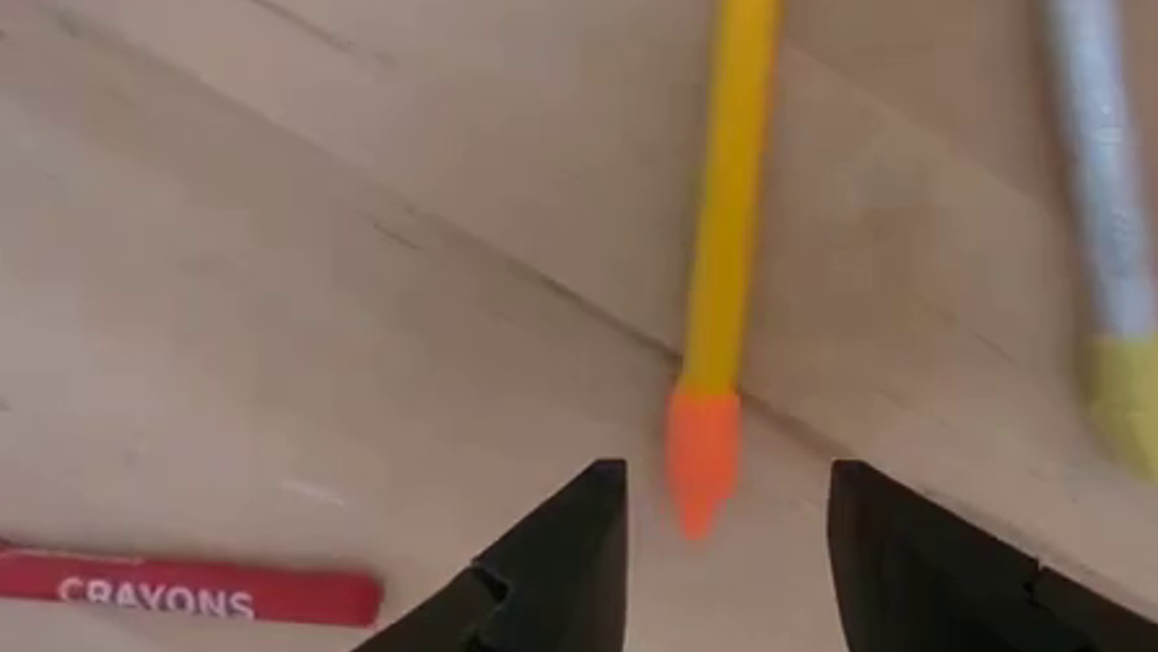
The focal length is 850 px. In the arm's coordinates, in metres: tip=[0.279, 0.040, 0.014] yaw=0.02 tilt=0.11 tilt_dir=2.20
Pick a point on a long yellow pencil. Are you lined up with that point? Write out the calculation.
Long yellow pencil: at (707, 318)
Where the gripper would land: (736, 437)
Offset right in the picture: about -0.005 m
Offset up in the picture: about 0.018 m
Picture right, in the arm's axes = (cos(yaw), sin(yaw)) = (cos(0.02), sin(0.02)) = (1.000, 0.020)
Picture up, in the arm's axes = (-sin(yaw), cos(yaw)) = (-0.020, 1.000)
Move = offset right * picture right + offset up * picture up = -0.005 * (1.000, 0.020) + 0.018 * (-0.020, 1.000) = (-0.005, 0.018) m
New position = tip + move = (0.279, 0.040) + (-0.005, 0.018) = (0.274, 0.058) m
Length of the move = sqrt((-0.005)^2 + 0.018^2) = 0.019 m
Lined up (within 0.02 m)? 0.019 < 0.02, so yes
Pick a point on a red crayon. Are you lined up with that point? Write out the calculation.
Red crayon: at (328, 598)
Where the gripper would land: (736, 437)
Offset right in the picture: about -0.067 m
Offset up in the picture: about -0.030 m
Picture right, in the arm's axes = (cos(yaw), sin(yaw)) = (cos(0.02), sin(0.02)) = (1.000, 0.020)
Picture up, in the arm's axes = (-sin(yaw), cos(yaw)) = (-0.020, 1.000)
Move = offset right * picture right + offset up * picture up = -0.067 * (1.000, 0.020) + (-0.030) * (-0.020, 1.000) = (-0.066, -0.031) m
New position = tip + move = (0.279, 0.040) + (-0.066, -0.031) = (0.213, 0.009) m
Length of the move = sqrt((-0.066)^2 + (-0.031)^2) = 0.073 m
Lined up (within 0.02 m)? 0.073 >= 0.02, so no
